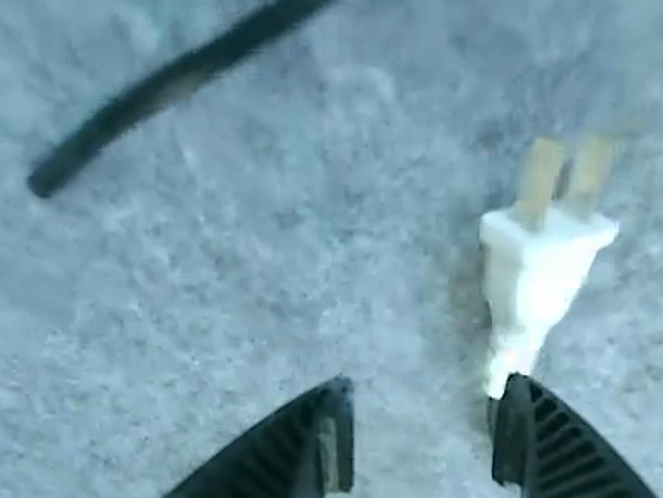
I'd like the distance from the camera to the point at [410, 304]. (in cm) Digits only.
14.0
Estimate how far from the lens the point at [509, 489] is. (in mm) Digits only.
155
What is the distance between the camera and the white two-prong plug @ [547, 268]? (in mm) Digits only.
124
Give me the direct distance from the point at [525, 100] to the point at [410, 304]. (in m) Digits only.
0.045
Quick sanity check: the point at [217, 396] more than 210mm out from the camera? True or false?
False.
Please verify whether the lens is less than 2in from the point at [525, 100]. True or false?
False.
